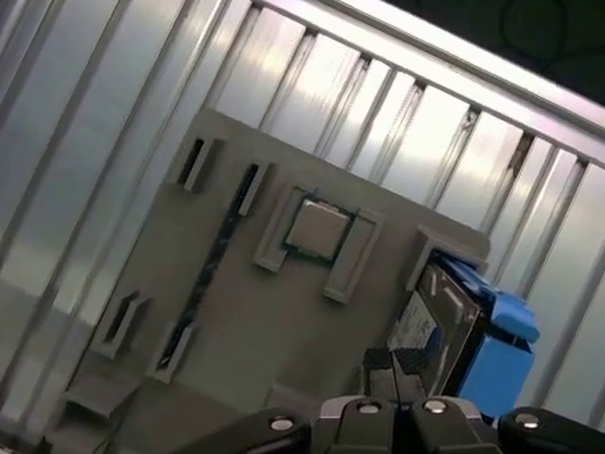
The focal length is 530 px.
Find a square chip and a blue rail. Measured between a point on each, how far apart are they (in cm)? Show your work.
Square chip: pixel (317, 230), depth ≈ 32.8 cm
Blue rail: pixel (505, 350), depth ≈ 18.7 cm
Offset in the image plane ≈ 8.3 cm
Depth offset = 32.8 - 18.7 = 14.1 cm
Total distance = sqrt(offset in the image plane^2 + depth offset^2) = sqrt(8.3^2 + 14.1^2) = 16.4 cm
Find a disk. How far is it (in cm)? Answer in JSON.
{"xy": [444, 333], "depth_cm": 21.5}
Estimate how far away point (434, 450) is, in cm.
9.7
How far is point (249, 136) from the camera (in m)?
0.338
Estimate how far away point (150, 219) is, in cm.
33.7
